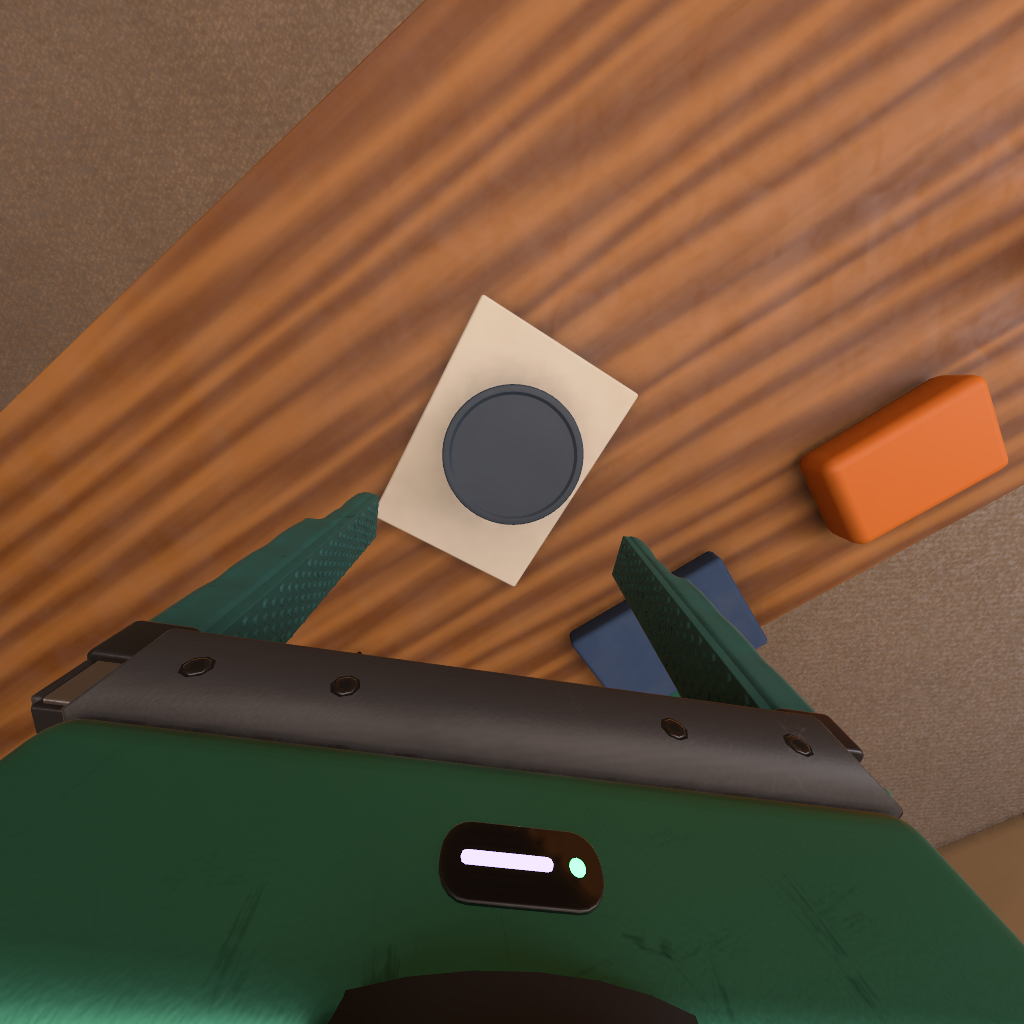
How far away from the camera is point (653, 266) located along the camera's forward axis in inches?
14.48

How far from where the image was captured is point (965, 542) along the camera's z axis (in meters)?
1.287

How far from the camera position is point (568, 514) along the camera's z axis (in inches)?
17.46

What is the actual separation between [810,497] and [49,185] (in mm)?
1716

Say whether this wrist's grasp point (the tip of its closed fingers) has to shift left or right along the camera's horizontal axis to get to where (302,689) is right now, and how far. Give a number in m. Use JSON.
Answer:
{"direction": "left", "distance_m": 0.028}

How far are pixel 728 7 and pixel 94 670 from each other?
1.821 ft

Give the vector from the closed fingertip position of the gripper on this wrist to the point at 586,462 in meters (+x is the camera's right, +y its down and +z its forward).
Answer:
(0.085, -0.065, 0.202)

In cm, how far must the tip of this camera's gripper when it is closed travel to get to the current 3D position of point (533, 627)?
31.3

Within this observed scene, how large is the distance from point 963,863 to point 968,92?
2807mm

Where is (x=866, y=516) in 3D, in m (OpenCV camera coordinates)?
(0.362, 0.005, 0.398)

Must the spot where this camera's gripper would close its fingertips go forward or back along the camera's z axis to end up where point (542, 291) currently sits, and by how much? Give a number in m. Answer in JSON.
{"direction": "forward", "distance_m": 0.165}

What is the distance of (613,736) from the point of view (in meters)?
0.066

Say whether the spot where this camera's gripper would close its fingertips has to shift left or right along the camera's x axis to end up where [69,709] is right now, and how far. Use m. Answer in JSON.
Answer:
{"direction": "left", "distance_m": 0.055}

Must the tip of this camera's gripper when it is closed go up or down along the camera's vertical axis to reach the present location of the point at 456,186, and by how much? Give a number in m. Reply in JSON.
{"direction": "up", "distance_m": 0.301}

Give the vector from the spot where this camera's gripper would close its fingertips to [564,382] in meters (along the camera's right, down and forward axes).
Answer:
(0.058, -0.141, 0.177)

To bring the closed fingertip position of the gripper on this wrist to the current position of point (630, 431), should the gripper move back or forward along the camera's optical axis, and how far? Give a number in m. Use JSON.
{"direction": "forward", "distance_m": 0.208}

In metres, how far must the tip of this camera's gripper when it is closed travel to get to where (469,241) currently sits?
0.304

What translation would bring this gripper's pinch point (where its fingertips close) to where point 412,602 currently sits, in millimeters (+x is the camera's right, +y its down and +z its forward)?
(-115, 97, 267)

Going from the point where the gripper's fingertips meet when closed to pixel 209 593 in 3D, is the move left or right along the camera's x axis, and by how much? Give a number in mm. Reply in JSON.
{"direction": "left", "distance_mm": 71}

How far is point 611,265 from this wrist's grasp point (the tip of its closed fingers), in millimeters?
309
